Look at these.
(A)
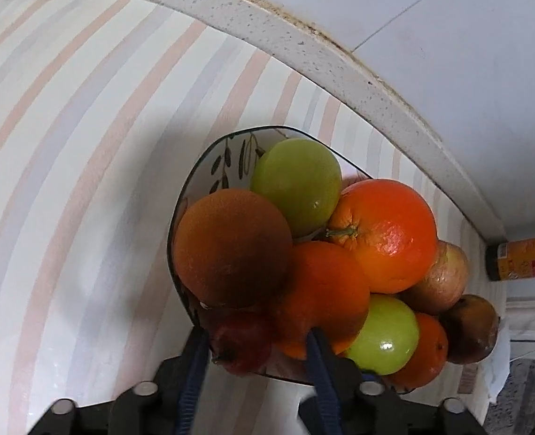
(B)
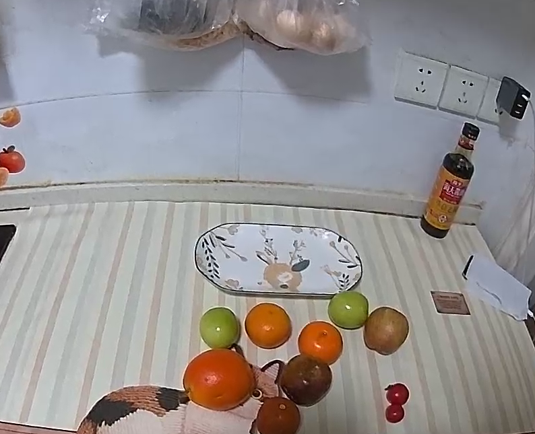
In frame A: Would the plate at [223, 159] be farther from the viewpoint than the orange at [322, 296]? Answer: Yes
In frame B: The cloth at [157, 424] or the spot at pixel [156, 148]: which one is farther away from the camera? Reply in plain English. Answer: Looks like the spot at pixel [156, 148].
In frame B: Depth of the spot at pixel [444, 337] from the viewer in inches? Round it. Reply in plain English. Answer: Maybe 24 inches.
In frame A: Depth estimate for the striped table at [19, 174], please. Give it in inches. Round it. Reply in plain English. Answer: Approximately 5 inches.
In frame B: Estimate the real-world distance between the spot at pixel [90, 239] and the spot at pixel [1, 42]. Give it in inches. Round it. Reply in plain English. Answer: Close to 15 inches.
